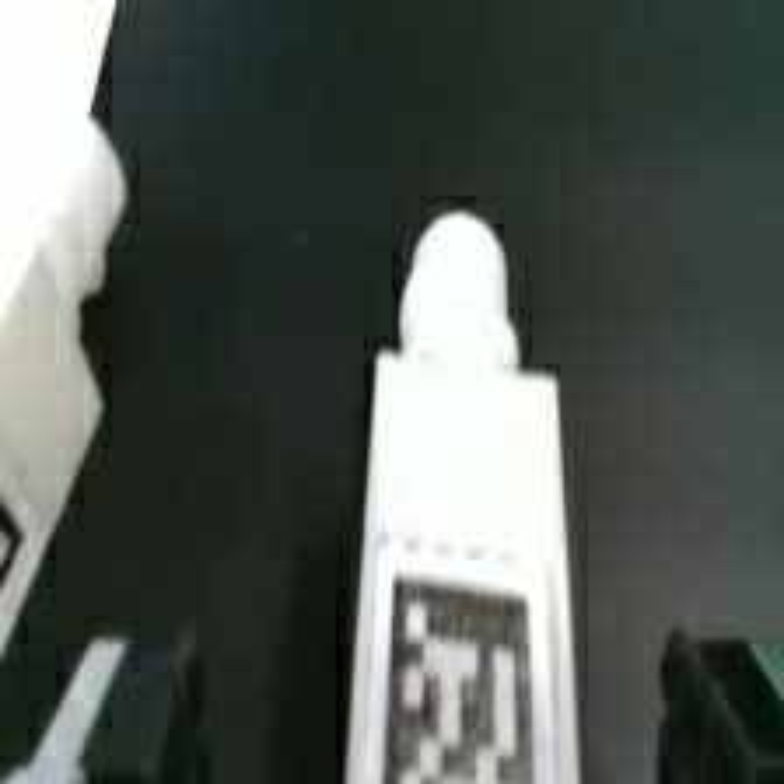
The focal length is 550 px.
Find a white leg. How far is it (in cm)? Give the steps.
Position in the image: (463, 526)
Edges: (365, 498), (561, 498)
Apparent size = 561 - 365 = 196 px
True size ~ 2.9 cm
Distance = focal length * true size / apparent size = 550 * 2.9 / 196 = 8.1 cm
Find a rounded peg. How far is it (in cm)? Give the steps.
Position in the image: (460, 288)
Edges: (404, 290), (505, 290)
Apparent size = 505 - 404 = 101 px
True size ~ 2.0 cm
Distance = focal length * true size / apparent size = 550 * 2.0 / 101 = 10.9 cm
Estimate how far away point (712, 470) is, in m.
0.122
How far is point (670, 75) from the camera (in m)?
0.168
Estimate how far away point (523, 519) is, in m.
0.082
